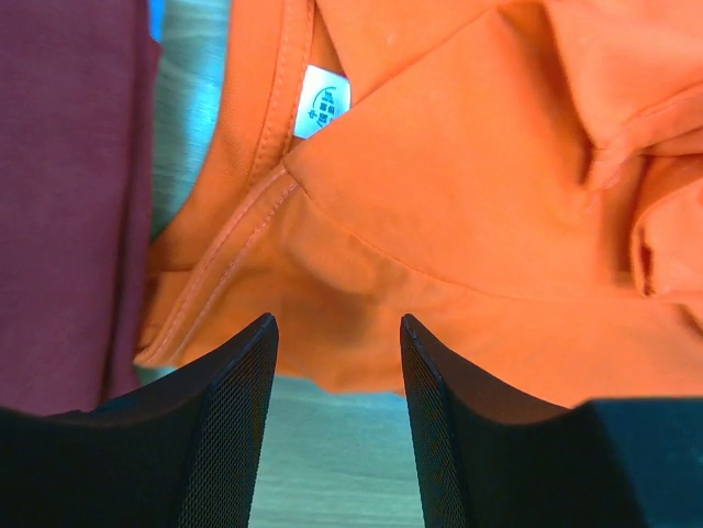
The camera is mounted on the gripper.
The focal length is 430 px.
Q1. Tell me the x, y, z offset in centimeters from the gripper's fingertips to the white label, along camera axes x right, y down, z forward.
A1. (-0.4, -8.2, 0.7)

